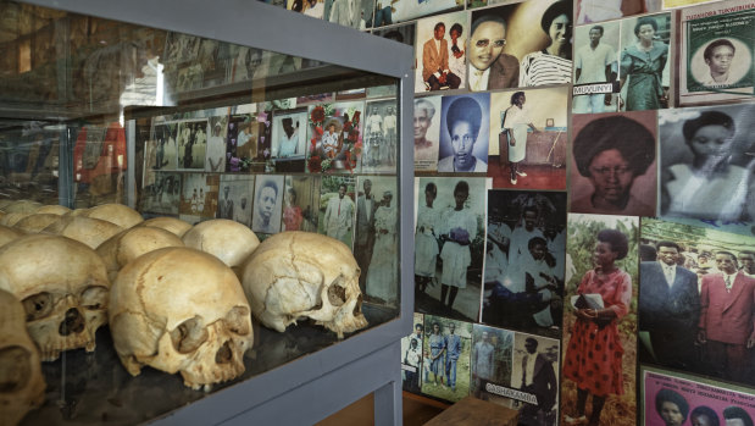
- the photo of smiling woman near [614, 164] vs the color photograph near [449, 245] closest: the photo of smiling woman
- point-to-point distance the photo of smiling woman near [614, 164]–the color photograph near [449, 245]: 20.6 centimetres
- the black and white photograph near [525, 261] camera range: 77.9 centimetres
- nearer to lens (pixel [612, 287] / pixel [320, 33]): pixel [320, 33]
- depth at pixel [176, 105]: 41.1 centimetres
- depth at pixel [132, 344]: 39.0 centimetres
